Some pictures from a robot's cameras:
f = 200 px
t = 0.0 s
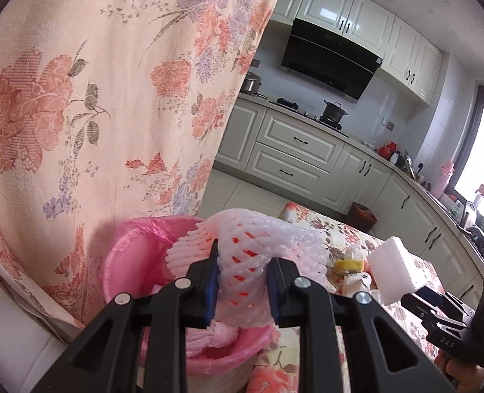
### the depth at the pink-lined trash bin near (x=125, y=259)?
0.25 metres

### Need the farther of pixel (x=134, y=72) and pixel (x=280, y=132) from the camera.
pixel (x=280, y=132)

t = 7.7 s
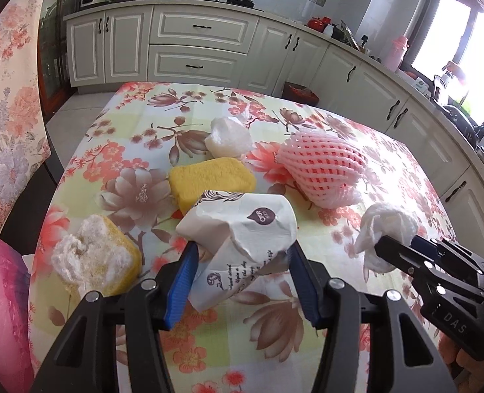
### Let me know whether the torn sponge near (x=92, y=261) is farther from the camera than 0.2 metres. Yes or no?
no

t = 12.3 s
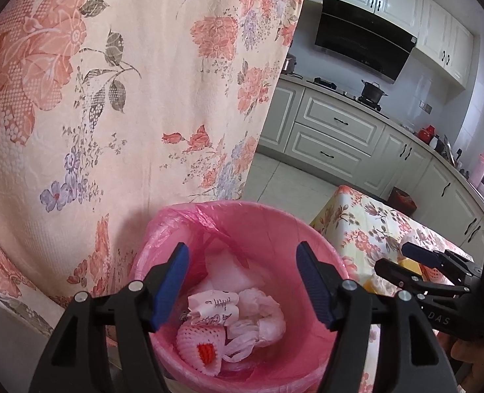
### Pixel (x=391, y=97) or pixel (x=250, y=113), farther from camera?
pixel (x=391, y=97)

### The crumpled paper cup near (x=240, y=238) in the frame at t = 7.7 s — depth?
0.10 metres

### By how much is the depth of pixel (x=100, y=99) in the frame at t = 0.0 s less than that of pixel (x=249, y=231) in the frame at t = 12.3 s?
0.13 metres

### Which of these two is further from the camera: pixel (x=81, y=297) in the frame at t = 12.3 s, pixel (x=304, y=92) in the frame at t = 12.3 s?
pixel (x=304, y=92) in the frame at t = 12.3 s

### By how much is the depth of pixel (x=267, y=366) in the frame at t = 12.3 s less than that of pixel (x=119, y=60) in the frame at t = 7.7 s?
0.85 metres

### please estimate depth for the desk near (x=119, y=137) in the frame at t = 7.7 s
0.21 metres

